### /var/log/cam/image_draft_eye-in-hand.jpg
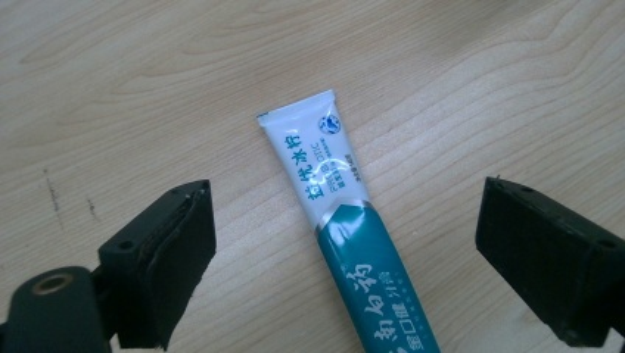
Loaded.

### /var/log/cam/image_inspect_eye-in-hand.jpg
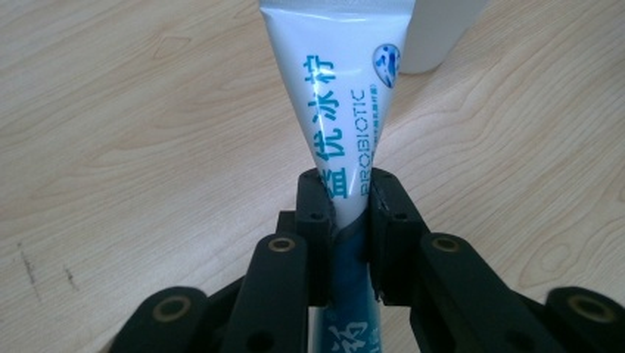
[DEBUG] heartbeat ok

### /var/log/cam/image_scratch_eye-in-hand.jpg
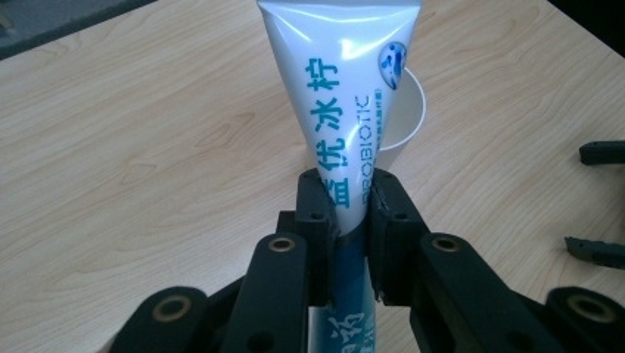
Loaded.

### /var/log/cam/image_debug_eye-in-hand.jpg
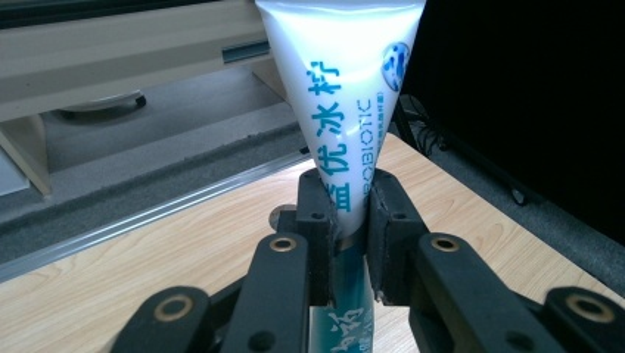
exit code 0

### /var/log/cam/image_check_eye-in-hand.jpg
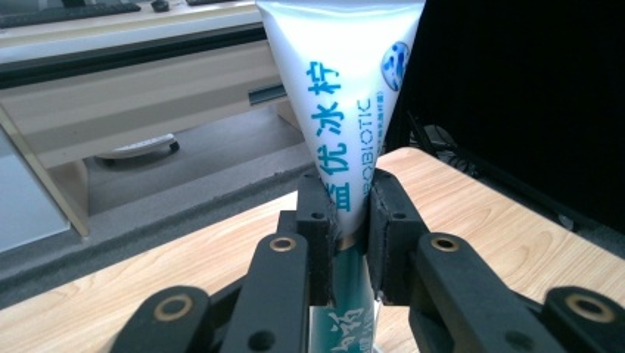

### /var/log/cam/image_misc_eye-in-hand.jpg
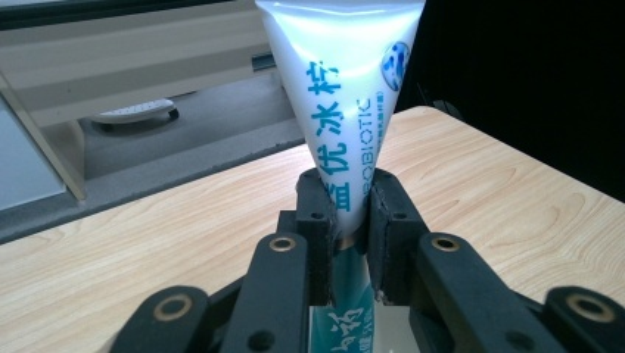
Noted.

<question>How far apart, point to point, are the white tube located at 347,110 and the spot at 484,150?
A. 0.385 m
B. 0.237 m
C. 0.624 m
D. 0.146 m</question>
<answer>A</answer>
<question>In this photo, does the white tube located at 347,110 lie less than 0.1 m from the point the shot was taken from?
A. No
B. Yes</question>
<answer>B</answer>
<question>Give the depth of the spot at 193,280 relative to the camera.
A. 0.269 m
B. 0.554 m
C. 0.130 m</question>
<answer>A</answer>
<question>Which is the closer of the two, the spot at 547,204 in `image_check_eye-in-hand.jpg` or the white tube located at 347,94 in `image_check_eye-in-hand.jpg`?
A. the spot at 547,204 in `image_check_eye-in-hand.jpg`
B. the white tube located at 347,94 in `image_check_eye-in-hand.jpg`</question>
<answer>B</answer>
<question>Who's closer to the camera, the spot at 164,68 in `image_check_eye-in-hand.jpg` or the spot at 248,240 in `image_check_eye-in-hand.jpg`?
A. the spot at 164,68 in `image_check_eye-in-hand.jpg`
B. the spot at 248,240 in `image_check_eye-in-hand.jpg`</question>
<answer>B</answer>
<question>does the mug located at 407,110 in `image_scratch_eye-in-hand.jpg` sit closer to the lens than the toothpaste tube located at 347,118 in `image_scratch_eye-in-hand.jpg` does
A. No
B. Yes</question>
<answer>A</answer>
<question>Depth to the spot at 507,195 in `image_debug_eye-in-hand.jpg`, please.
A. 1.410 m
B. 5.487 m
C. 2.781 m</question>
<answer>A</answer>
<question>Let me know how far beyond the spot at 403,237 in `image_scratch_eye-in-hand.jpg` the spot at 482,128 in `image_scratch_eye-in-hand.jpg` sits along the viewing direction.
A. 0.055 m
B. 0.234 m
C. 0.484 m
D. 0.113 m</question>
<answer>B</answer>
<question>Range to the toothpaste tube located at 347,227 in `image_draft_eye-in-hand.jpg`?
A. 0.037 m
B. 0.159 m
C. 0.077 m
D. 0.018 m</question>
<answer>B</answer>
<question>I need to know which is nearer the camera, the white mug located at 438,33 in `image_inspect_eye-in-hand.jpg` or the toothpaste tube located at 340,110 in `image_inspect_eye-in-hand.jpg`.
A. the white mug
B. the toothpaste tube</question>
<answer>B</answer>
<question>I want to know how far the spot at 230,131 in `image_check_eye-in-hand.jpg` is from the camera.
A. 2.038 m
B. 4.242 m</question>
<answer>A</answer>
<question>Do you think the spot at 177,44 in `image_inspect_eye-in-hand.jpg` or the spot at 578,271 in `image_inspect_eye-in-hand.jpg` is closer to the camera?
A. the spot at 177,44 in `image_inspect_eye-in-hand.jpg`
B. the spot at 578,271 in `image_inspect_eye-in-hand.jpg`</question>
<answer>B</answer>
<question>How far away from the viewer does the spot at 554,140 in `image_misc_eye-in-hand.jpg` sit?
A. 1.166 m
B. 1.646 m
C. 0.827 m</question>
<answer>A</answer>
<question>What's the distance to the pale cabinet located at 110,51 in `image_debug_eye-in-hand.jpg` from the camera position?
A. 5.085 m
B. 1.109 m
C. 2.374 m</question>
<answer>B</answer>
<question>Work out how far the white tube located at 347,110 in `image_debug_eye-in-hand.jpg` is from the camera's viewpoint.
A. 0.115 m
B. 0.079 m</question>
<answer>B</answer>
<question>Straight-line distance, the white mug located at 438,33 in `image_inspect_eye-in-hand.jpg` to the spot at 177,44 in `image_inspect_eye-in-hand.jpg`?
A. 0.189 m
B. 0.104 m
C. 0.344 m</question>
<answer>A</answer>
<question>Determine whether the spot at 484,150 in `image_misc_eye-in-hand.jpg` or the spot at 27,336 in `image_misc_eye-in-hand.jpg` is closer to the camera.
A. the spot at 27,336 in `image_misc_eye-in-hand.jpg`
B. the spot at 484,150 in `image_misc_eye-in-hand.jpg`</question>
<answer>A</answer>
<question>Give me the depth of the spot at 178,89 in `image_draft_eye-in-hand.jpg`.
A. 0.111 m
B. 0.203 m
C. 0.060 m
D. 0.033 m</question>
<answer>B</answer>
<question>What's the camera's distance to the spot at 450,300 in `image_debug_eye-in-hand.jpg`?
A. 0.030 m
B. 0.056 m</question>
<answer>B</answer>
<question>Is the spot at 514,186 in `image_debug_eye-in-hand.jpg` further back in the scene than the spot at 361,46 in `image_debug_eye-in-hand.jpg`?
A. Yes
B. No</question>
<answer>A</answer>
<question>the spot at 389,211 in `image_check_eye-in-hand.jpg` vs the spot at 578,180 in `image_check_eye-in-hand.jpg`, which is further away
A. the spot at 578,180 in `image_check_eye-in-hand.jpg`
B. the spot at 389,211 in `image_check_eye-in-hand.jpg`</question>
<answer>A</answer>
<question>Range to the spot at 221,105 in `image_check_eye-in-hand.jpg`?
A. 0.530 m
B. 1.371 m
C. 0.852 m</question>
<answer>B</answer>
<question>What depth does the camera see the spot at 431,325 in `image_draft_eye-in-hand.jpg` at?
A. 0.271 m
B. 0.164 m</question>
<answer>B</answer>
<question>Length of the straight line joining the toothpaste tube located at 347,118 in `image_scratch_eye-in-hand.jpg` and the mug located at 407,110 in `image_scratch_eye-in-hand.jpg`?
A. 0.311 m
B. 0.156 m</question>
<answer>B</answer>
